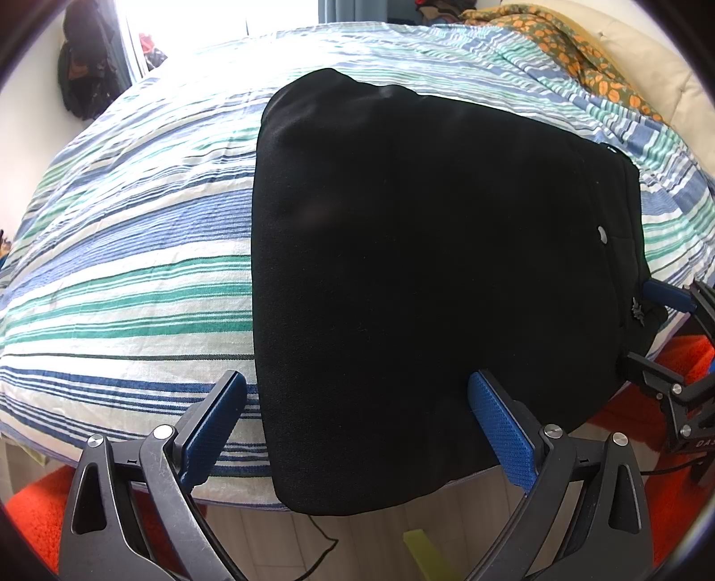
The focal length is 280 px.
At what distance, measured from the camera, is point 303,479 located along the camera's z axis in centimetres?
8.7

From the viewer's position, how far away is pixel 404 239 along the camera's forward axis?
0.119 metres

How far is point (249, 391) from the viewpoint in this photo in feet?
0.364

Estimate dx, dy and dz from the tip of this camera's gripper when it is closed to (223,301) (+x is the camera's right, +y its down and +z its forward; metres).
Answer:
(-0.069, -0.032, 0.004)

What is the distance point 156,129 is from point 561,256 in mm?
508

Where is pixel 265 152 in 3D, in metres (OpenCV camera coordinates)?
(-0.050, -0.081, 0.135)

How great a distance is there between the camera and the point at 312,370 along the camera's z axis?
0.331ft

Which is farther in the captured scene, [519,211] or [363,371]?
[519,211]

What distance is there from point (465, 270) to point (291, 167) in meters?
0.098

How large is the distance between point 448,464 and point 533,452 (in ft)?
0.160

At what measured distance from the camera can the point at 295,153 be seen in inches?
5.05

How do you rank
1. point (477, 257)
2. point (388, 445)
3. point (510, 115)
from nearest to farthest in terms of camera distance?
point (388, 445) → point (477, 257) → point (510, 115)

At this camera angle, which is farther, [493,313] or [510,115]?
[510,115]

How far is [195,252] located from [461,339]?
15.8 centimetres

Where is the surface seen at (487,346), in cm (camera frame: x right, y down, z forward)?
(5.8, 2.2, 11.0)

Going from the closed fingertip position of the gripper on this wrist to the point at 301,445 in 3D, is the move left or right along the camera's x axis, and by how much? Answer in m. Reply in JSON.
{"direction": "left", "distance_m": 0.020}

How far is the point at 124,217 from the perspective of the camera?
17.6 centimetres

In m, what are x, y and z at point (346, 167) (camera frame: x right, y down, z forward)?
(-0.004, -0.063, 0.125)

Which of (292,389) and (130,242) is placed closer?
(292,389)

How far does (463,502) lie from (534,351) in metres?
0.576

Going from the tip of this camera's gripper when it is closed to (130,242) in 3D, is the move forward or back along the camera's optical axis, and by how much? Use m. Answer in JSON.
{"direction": "forward", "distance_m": 0.029}

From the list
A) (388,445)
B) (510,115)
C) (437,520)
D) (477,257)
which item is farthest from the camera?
(437,520)

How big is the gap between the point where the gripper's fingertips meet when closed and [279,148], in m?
0.122

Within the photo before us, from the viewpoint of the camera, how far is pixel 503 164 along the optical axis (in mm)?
131

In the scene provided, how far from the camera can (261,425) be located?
0.345ft

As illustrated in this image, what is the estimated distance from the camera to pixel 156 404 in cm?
10.3
